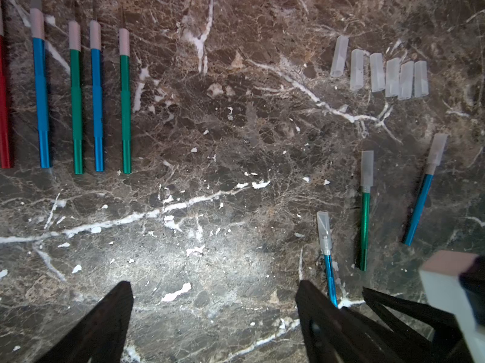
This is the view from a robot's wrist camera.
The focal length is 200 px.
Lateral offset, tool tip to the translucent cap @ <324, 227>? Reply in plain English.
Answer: Roughly 12.8 cm right for the translucent cap @ <324, 227>.
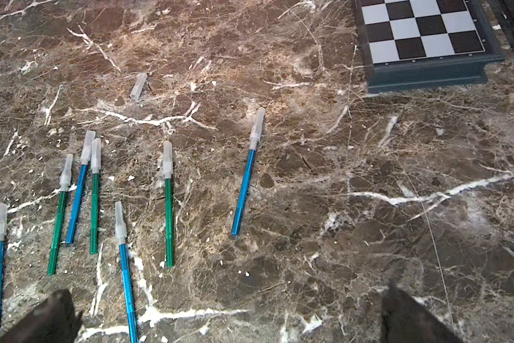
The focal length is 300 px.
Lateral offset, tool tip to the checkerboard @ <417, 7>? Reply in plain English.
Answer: Roughly 22.9 cm right for the checkerboard @ <417, 7>.
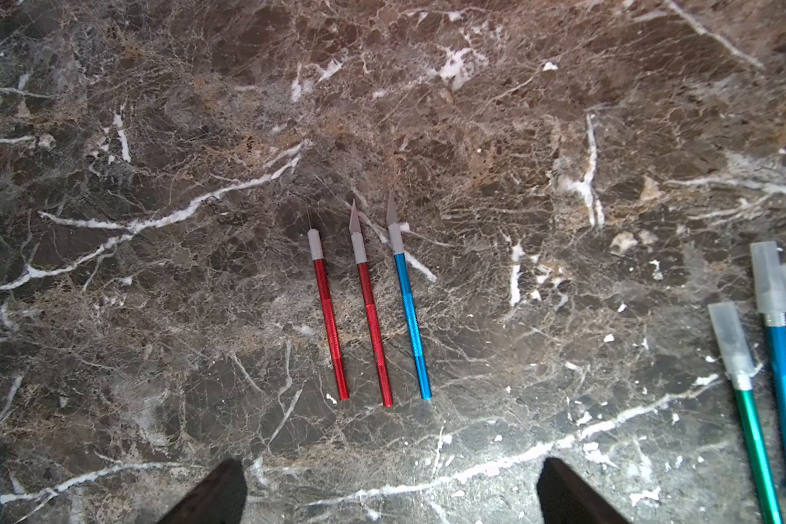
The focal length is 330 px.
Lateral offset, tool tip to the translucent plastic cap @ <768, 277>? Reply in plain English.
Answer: Roughly 22.7 cm right for the translucent plastic cap @ <768, 277>.
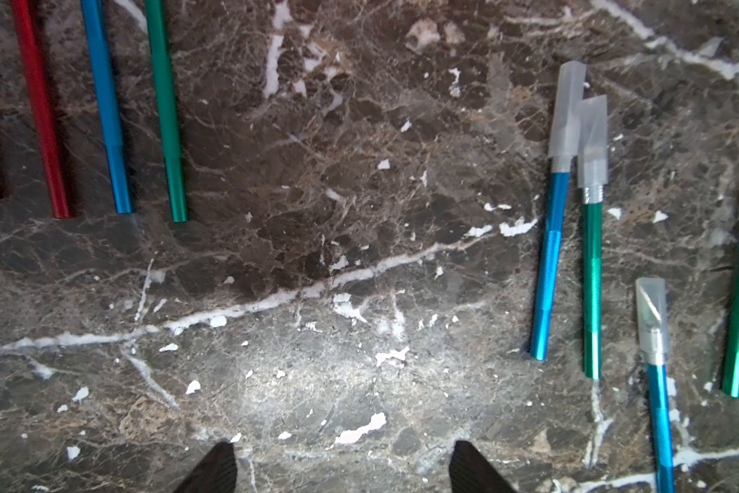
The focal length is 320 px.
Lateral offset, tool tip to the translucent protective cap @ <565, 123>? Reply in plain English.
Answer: Roughly 11.1 cm right for the translucent protective cap @ <565, 123>.
